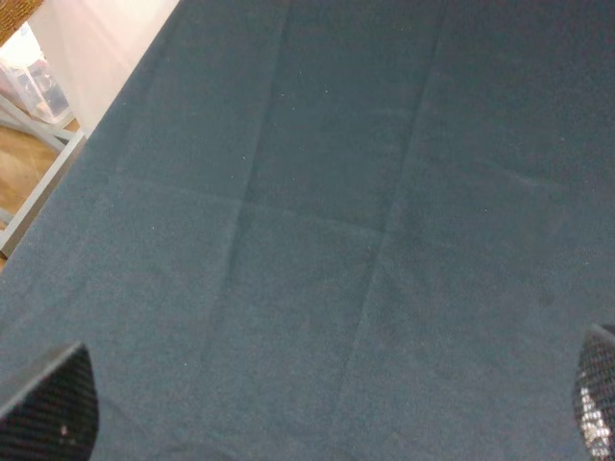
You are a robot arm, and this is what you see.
> depth from camera for the point at [361, 298]
36.9 centimeters
> depth of the point at [7, 314]
36.0 centimeters
> From the point at [7, 314], how far is the point at [361, 298]?
21.8 centimeters
> camera to the point at [162, 126] distance pls
43.6 centimeters
> If I drew a straight line from the point at [162, 126] to the point at [307, 148], how long would it be?
10.9 centimeters
> How far back from the lens is the point at [262, 226]?
39.4 centimeters
